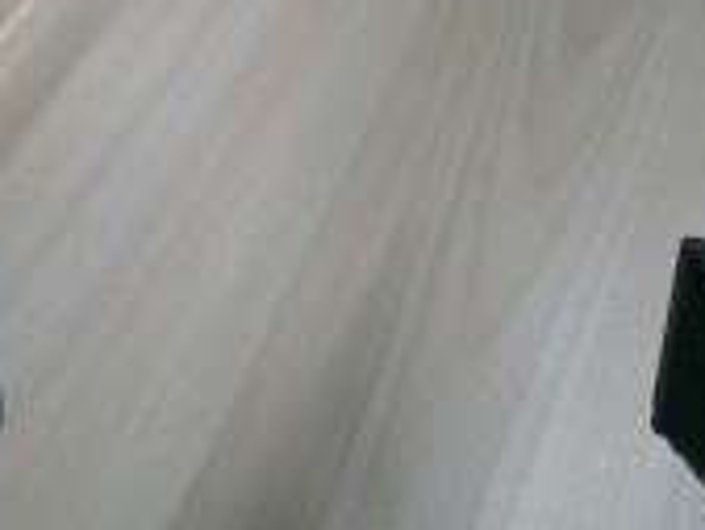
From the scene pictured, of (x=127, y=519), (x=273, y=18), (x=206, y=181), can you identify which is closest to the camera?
(x=127, y=519)

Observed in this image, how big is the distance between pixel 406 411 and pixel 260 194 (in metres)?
0.052

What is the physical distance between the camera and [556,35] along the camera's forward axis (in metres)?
0.219

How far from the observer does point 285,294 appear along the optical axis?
6.82 inches

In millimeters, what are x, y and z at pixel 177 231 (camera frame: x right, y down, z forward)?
(-34, -7, 174)

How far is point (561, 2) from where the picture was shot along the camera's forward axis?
22.5cm

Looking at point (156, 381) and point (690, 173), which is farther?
point (690, 173)

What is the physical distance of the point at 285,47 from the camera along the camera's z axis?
20.1cm

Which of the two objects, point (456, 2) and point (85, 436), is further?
point (456, 2)

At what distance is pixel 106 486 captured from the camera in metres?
0.150

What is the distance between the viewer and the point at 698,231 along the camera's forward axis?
0.201 metres

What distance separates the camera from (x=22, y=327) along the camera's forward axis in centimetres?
15.9

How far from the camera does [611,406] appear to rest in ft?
0.581

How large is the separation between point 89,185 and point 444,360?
0.077 m

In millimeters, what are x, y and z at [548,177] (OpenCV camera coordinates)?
(41, -19, 199)

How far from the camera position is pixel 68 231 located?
16.9 centimetres

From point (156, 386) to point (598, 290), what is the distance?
0.296 feet

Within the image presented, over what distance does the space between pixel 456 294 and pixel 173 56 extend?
0.079m

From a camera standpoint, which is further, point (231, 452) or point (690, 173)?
point (690, 173)

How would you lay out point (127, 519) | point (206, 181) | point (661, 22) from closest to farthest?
point (127, 519) → point (206, 181) → point (661, 22)

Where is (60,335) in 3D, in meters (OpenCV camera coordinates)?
(-0.053, 0.013, 0.160)

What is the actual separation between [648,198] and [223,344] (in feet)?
0.323

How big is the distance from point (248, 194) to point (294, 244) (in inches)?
0.56
